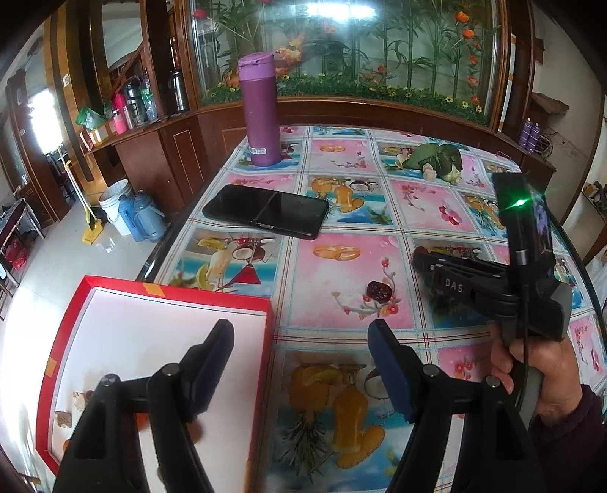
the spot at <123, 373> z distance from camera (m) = 0.16
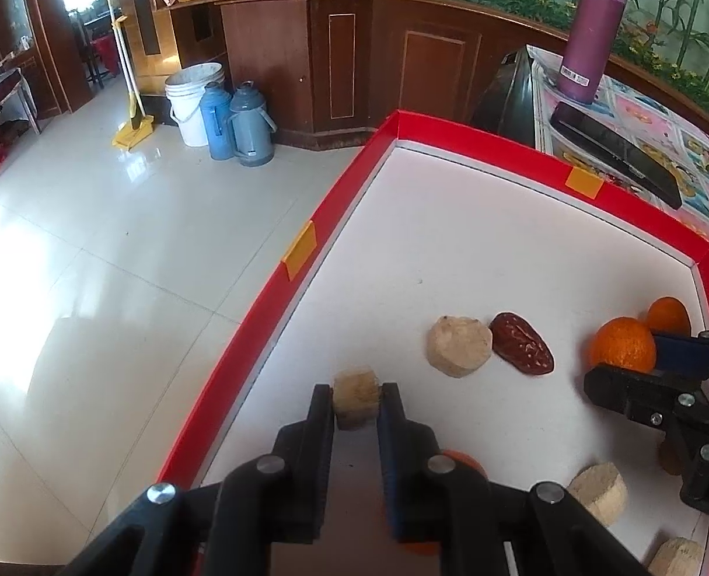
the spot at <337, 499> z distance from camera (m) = 0.11
